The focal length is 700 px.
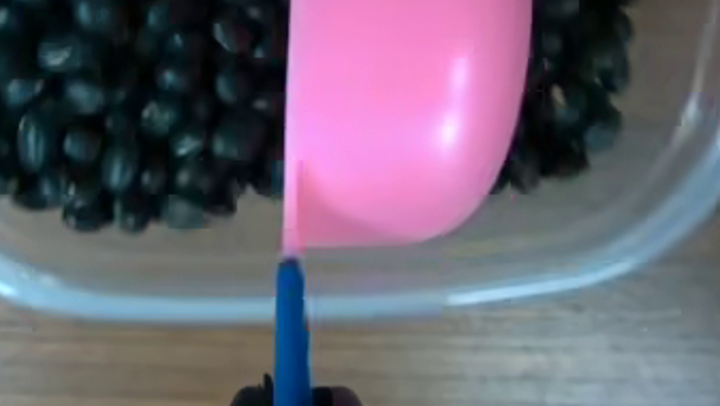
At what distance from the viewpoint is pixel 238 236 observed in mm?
201

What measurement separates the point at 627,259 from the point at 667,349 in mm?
120

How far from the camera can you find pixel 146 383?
21.6 cm

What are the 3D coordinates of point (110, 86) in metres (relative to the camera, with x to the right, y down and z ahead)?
(-0.047, -0.022, 0.126)

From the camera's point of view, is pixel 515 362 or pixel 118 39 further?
pixel 515 362

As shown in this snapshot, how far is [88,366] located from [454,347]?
0.115 m

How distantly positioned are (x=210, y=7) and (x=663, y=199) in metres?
0.093

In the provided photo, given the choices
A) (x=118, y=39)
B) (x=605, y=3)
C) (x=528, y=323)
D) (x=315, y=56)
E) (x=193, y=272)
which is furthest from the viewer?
(x=528, y=323)

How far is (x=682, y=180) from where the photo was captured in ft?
0.448

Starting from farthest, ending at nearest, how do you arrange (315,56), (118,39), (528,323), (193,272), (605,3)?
1. (528,323)
2. (193,272)
3. (605,3)
4. (118,39)
5. (315,56)

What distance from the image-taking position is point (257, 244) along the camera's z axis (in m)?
0.204

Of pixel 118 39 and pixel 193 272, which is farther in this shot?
pixel 193 272

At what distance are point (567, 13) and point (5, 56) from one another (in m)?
0.109

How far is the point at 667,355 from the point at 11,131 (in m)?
0.214

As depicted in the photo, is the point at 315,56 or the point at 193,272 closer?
the point at 315,56

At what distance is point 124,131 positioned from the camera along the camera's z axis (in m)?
0.130

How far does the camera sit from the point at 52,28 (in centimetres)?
12.3

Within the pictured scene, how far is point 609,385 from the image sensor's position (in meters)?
0.243

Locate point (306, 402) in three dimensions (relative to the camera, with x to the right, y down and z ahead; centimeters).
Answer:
(-0.6, 2.3, 8.3)

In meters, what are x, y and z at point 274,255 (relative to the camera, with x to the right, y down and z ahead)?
(-0.026, 0.015, 0.206)

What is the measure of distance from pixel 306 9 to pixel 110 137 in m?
0.055

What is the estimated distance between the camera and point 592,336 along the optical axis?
235 mm

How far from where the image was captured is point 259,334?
0.707 feet
